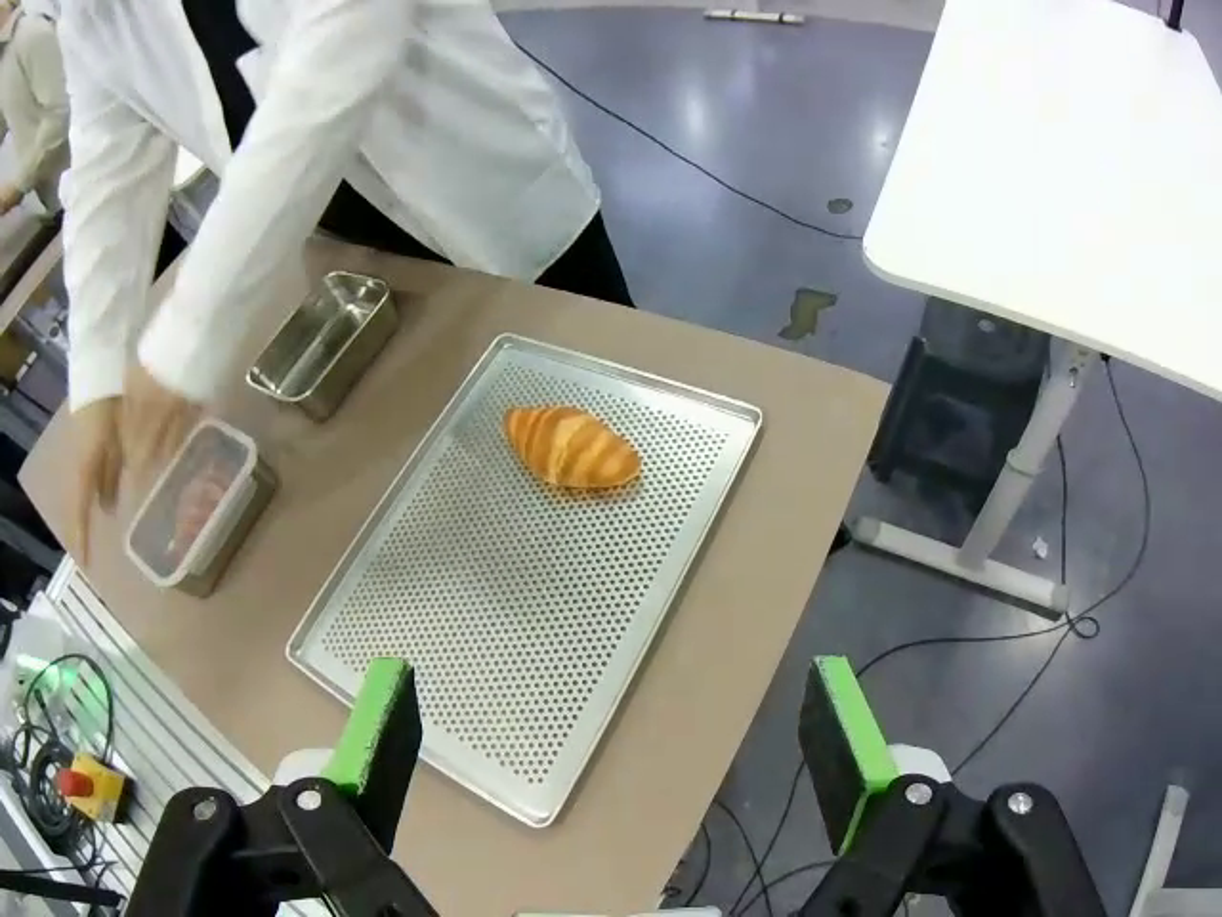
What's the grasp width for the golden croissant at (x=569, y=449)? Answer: 76 mm
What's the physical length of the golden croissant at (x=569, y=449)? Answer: 117 mm
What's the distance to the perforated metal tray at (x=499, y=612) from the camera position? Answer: 585 mm
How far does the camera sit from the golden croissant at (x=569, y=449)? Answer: 602 mm
